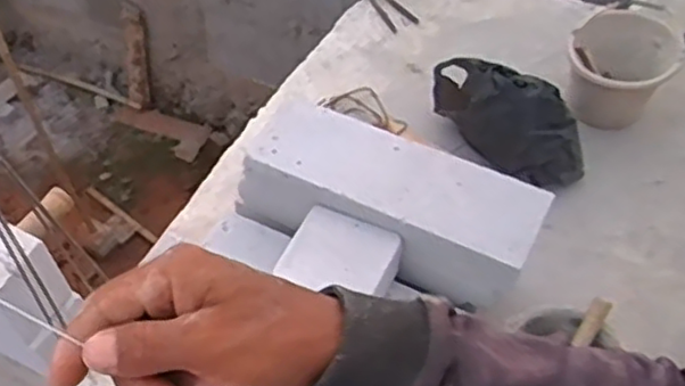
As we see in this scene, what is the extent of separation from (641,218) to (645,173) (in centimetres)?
12.5

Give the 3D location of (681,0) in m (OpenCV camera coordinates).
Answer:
(0.898, -0.509, 2.105)

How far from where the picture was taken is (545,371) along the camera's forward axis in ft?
1.187

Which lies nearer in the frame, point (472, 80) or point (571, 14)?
point (472, 80)

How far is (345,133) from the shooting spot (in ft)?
4.994

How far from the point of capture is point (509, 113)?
1.726 meters

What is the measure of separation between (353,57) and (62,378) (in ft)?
6.155

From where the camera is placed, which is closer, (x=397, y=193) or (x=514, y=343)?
(x=514, y=343)

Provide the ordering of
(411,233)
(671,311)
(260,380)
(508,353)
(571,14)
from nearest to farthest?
(260,380) < (508,353) < (411,233) < (671,311) < (571,14)

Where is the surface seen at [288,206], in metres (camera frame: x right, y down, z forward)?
(-0.115, 0.030, 1.543)

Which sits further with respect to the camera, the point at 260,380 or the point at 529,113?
the point at 529,113

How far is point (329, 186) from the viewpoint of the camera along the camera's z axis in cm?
143.4

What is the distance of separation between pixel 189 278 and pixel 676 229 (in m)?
1.657

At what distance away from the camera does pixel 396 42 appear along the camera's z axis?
7.084ft

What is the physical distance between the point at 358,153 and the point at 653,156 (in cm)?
79.9

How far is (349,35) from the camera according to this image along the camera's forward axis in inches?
86.16

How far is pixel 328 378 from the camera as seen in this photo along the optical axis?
1.050 feet

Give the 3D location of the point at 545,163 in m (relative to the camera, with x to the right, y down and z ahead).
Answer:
(0.462, -0.065, 1.749)

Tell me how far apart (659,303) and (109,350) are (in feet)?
5.112

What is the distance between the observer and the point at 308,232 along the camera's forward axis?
141.4cm

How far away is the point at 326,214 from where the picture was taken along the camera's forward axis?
4.737 ft

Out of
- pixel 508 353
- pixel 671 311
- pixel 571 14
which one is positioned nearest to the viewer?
pixel 508 353

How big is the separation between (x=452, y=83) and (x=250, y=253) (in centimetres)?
70.8
